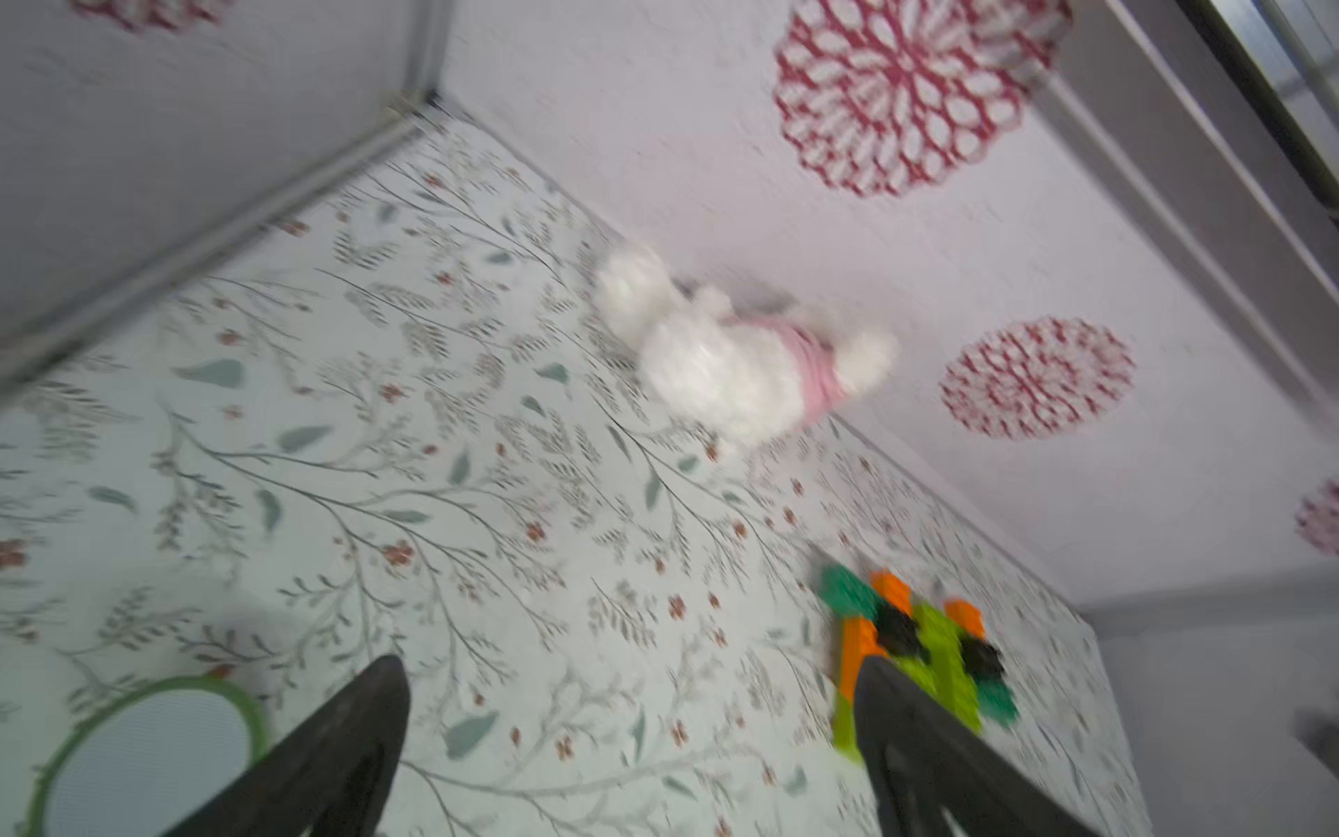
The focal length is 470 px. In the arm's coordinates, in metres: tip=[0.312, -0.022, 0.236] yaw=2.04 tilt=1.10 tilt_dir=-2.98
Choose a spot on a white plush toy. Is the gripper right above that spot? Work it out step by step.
White plush toy: pixel (755, 376)
Spot straight below the gripper: (431, 706)
Offset right in the image ≈ 0.181 m
Offset up in the image ≈ 0.211 m
Image right, in the arm's axes = (cos(yaw), sin(yaw)) = (cos(2.04), sin(2.04)) = (-0.452, 0.892)
Image up, in the arm's axes = (-sin(yaw), cos(yaw)) = (-0.892, -0.452)
Move = offset right × image right + offset up × image up = 0.181 × (-0.452, 0.892) + 0.211 × (-0.892, -0.452) = (-0.270, 0.066) m
Goal = tip + move = (0.312, -0.022) + (-0.270, 0.066) = (0.042, 0.044) m
Distance to move = √((-0.270)² + 0.066²) = 0.278 m
Lined up (within 0.02 m)? 0.278 ≥ 0.02, so no
